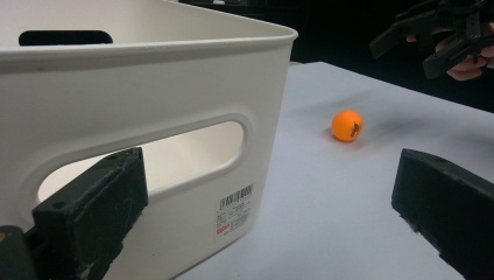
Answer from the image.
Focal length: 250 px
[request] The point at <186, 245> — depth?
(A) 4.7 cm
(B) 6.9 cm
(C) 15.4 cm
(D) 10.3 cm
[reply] (C)
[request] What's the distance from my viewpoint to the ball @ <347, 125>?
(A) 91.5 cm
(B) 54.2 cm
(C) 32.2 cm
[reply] (C)
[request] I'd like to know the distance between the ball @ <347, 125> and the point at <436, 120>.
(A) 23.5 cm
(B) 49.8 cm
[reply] (A)
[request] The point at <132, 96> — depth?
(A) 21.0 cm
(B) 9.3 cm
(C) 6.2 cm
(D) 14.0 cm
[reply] (B)
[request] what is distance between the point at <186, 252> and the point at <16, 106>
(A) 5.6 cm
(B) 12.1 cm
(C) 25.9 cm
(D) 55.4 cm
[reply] (B)
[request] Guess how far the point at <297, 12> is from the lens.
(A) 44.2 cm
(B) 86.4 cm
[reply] (B)
